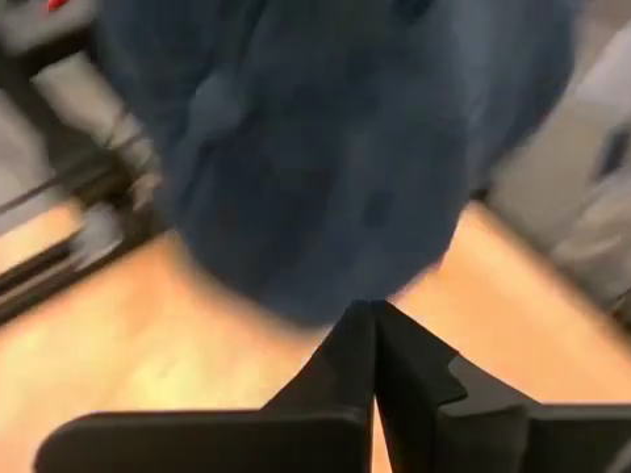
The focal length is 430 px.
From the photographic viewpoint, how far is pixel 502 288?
0.421 meters

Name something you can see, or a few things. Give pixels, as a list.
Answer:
- hat [322, 145]

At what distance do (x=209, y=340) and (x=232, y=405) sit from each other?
0.258ft

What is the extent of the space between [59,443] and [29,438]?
535 millimetres

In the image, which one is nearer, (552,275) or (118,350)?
(552,275)

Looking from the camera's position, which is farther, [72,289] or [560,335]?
[72,289]

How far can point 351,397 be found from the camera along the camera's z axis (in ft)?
0.196

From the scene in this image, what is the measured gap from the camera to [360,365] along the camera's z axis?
0.229ft

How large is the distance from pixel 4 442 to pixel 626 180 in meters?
0.906

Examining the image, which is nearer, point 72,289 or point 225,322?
point 225,322

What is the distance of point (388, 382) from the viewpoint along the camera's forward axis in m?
0.080

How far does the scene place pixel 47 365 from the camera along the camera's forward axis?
0.499m

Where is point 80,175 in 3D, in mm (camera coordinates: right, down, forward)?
(-266, -69, 486)

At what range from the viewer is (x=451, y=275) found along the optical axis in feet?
1.457

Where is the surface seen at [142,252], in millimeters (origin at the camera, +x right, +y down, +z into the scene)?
(-230, 22, 572)

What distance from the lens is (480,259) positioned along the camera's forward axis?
446 millimetres

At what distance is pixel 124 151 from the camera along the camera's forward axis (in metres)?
0.520

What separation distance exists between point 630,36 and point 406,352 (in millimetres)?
884
